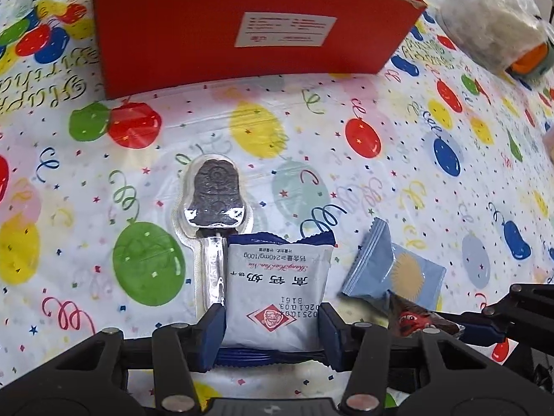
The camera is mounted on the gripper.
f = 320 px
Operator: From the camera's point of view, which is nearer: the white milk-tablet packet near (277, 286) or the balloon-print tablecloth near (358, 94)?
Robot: The white milk-tablet packet.
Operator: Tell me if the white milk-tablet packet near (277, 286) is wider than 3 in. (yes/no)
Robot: No.
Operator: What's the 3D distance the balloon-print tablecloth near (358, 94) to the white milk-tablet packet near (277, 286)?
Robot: 22.3 cm.
